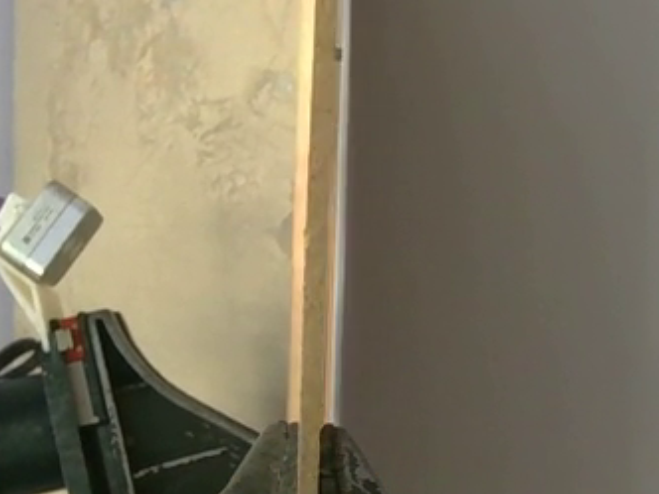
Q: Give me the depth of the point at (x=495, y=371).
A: The point at (x=495, y=371) sits about 0.334 metres away.
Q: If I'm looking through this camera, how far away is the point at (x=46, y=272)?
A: It's about 0.392 metres away.
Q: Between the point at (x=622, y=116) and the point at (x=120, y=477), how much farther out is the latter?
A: The point at (x=120, y=477) is farther by 0.083 metres.
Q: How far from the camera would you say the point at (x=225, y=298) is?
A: 0.506 metres.
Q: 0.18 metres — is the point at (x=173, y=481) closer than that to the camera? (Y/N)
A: N.
